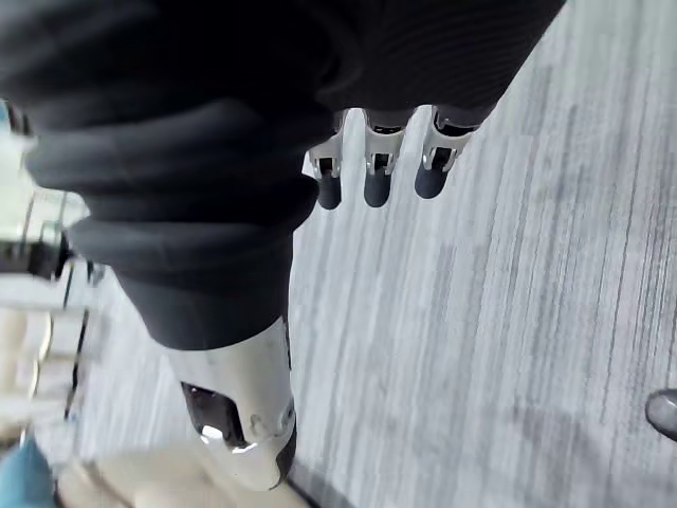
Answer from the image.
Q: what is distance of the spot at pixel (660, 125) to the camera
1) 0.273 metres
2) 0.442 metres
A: 2
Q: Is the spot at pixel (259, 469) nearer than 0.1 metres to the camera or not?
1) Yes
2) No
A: 1
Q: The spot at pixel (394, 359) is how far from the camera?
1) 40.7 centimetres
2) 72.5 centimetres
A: 2
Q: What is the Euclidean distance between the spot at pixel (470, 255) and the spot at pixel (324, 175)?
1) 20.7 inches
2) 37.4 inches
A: 1
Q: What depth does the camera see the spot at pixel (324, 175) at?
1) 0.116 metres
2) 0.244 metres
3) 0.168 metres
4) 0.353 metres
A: 3
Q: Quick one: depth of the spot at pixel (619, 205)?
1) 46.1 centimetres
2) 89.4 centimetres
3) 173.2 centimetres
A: 1
